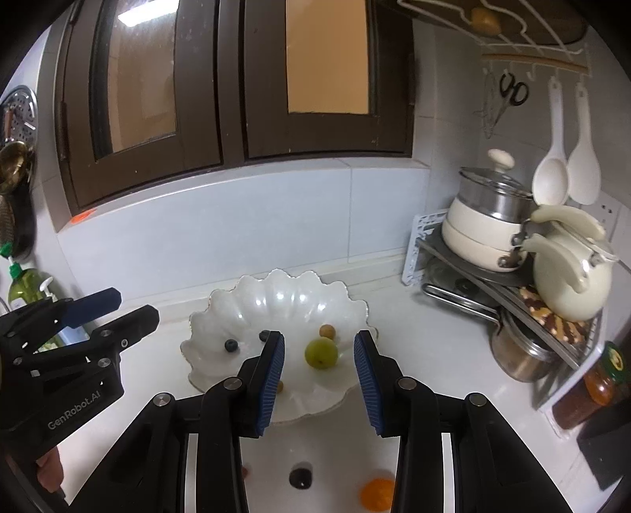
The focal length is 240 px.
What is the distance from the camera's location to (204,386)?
255 mm

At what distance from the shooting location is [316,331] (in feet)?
1.302

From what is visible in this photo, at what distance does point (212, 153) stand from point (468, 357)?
57.3 centimetres

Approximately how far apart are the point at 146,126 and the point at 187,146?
10.4 cm

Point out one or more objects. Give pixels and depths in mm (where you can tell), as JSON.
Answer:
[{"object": "orange fruit", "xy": [377, 492]}, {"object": "green fruit", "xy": [320, 353], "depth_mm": 318}, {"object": "white scalloped bowl", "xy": [284, 292], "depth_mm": 439}, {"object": "kettle", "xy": [569, 273]}, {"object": "dark grape", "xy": [301, 477], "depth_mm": 187}]

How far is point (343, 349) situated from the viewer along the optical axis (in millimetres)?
347

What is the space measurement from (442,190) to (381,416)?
1.763 feet

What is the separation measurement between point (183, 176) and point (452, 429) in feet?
1.561

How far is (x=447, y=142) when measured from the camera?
423mm

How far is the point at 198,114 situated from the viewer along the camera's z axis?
0.336 metres

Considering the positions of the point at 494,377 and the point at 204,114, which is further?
the point at 204,114

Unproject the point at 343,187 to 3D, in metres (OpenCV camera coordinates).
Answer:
(0.048, -0.122, 0.419)

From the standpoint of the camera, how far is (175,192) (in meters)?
0.333

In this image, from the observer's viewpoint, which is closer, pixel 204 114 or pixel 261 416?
pixel 261 416

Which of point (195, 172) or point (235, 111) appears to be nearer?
point (235, 111)

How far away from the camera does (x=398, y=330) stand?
0.405 metres

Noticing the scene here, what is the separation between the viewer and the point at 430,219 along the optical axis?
1.399 ft

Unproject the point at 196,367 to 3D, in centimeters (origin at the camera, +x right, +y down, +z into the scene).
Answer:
(-16.5, 15.0, 28.3)
